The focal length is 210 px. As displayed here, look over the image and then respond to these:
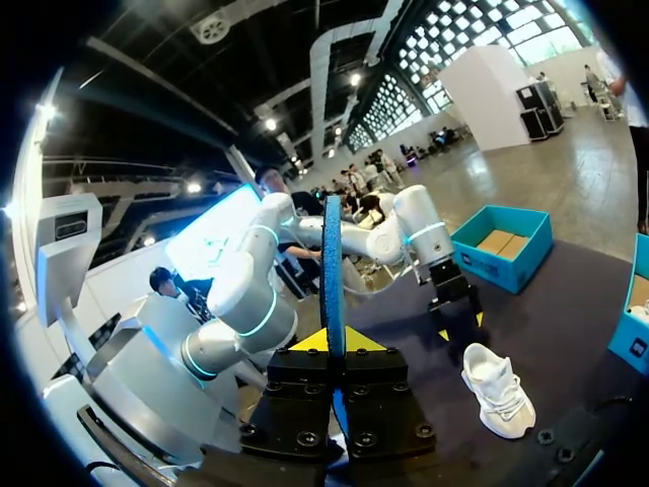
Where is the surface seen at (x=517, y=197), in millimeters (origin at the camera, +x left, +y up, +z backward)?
(-2583, 754, -2210)

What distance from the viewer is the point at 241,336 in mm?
357

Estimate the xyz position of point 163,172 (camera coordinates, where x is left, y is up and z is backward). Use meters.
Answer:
(4.546, 1.989, -3.888)

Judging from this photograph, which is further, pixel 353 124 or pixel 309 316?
pixel 353 124

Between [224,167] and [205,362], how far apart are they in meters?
6.781

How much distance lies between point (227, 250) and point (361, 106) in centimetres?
714.3

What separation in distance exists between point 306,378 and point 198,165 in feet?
21.524

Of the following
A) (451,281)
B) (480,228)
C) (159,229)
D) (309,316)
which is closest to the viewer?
(451,281)

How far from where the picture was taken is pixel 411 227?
1.562 ft

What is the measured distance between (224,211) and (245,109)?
4291mm

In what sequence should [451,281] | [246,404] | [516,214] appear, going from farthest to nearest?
1. [246,404]
2. [516,214]
3. [451,281]

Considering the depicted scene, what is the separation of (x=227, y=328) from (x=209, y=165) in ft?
21.161

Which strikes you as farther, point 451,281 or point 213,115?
point 213,115

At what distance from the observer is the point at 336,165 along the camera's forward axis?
695.5 centimetres

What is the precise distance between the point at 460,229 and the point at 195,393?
3.499 ft

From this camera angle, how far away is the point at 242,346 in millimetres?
362

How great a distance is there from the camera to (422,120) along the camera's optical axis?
6.046 meters

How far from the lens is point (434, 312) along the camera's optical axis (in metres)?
0.474

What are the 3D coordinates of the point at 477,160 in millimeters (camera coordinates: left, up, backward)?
(-3603, 2310, -4361)

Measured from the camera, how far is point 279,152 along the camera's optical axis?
6.682 metres

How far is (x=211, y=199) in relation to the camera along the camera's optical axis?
5.579 metres

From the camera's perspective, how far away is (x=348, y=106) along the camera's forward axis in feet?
21.034
